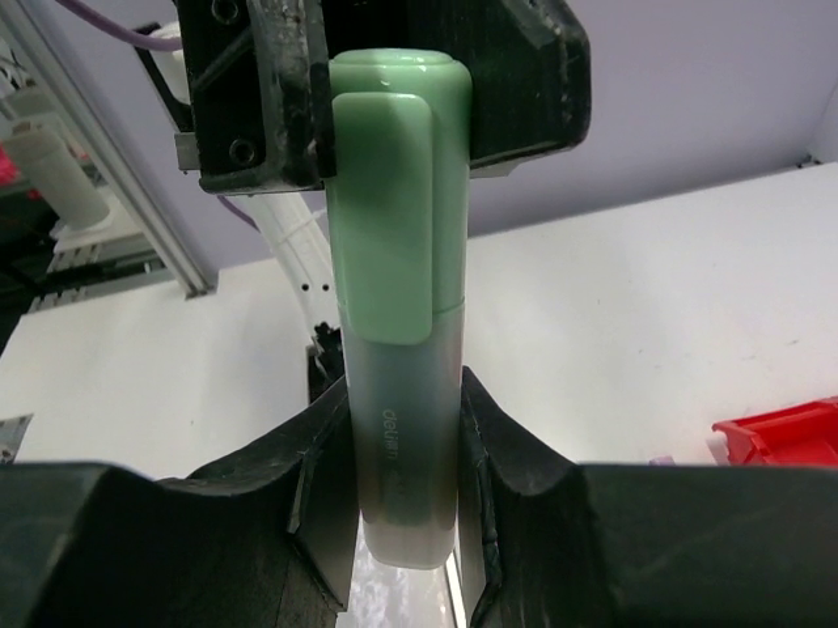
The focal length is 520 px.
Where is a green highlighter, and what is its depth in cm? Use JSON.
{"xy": [397, 195], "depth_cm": 8.3}
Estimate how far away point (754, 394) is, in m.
0.554
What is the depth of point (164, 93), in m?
0.419
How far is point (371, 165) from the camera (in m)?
0.081
